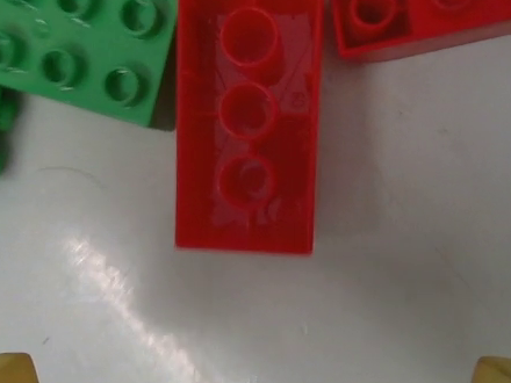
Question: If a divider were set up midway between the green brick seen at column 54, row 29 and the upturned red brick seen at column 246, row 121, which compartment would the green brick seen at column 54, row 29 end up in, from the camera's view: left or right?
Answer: left

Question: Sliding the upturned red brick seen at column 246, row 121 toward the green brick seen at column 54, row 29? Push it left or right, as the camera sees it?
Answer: left

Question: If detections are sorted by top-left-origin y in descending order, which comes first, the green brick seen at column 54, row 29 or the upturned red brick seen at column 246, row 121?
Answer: the upturned red brick

